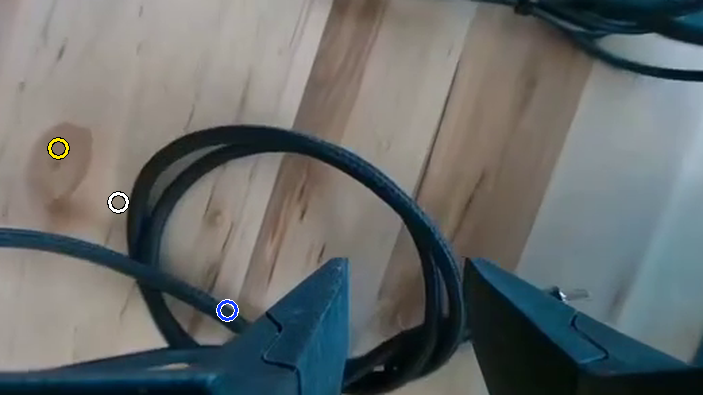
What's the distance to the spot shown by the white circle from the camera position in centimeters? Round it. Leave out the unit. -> 14
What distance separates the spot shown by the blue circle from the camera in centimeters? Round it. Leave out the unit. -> 15
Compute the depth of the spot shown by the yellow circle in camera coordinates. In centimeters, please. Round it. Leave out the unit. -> 14
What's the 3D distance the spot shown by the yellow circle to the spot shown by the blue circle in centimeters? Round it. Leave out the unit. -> 7
